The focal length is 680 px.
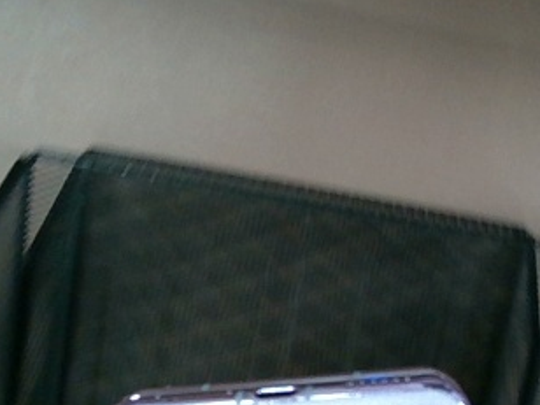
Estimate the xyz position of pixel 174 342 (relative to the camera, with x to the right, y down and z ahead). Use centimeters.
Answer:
(-5.1, 7.7, 37.5)

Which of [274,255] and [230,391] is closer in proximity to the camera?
[230,391]

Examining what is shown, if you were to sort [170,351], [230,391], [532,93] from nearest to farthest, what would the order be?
[230,391] < [532,93] < [170,351]

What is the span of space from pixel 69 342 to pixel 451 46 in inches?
10.22

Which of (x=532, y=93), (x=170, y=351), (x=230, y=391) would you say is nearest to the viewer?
(x=230, y=391)

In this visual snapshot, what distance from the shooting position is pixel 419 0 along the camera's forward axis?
1.159 ft

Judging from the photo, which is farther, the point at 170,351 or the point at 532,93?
the point at 170,351

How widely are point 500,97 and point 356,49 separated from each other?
8.1cm

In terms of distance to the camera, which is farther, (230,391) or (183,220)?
(183,220)

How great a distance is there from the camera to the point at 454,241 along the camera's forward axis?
35.8 centimetres

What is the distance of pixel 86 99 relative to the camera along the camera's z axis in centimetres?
36.9

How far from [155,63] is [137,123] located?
0.032 meters

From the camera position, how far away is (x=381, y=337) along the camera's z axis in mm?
367

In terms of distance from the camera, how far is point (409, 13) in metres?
0.354

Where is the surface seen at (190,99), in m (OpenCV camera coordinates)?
(-0.041, -0.054, 0.366)

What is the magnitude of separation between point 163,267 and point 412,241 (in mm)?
134

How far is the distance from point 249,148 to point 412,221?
0.313 ft

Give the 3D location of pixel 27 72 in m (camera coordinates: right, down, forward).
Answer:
(-0.124, -0.067, 0.370)

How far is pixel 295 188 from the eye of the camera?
0.361m

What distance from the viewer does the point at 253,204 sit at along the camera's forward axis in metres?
0.364

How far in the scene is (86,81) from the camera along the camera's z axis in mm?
369

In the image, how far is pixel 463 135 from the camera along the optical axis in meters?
0.358

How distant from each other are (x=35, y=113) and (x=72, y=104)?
2.0 cm
